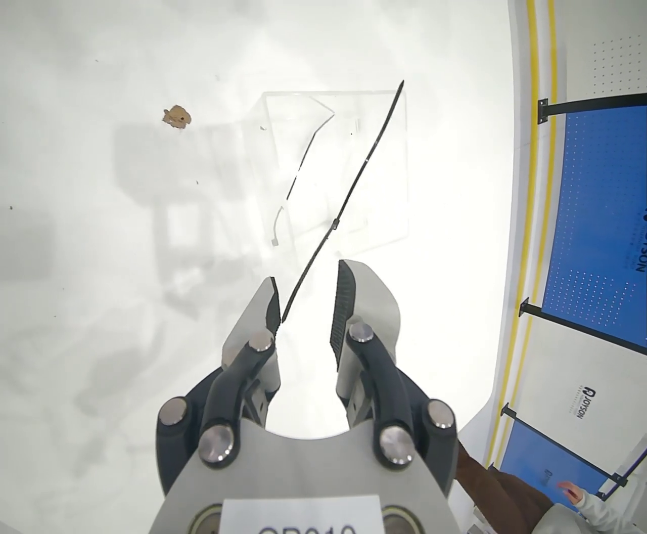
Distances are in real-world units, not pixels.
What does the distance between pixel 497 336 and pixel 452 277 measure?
209 millimetres

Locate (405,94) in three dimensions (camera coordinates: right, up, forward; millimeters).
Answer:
(80, 144, 222)

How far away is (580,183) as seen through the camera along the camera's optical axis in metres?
1.356

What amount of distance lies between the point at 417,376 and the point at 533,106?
1.791m

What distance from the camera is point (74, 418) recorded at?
0.471 ft

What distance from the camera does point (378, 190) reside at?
0.758 feet

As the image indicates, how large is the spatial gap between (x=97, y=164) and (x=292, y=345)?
0.618 ft

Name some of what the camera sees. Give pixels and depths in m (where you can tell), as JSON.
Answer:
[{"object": "small brown scrap", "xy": [177, 116], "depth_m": 0.143}, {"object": "thin black zip tie", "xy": [364, 167]}, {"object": "clear plastic block", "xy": [388, 201]}]

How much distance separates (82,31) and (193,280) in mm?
148

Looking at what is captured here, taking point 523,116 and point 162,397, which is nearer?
point 162,397

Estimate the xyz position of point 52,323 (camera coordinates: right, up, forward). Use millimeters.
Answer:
(-153, -42, 131)

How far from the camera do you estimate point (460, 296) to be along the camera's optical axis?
1.103ft

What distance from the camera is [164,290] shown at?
0.520 feet

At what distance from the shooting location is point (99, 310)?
0.467 feet

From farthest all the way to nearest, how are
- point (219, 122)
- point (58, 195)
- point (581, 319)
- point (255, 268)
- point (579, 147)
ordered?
point (581, 319) > point (579, 147) > point (255, 268) > point (219, 122) > point (58, 195)

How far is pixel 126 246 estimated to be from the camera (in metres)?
0.143

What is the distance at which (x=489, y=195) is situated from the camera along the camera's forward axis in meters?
0.315
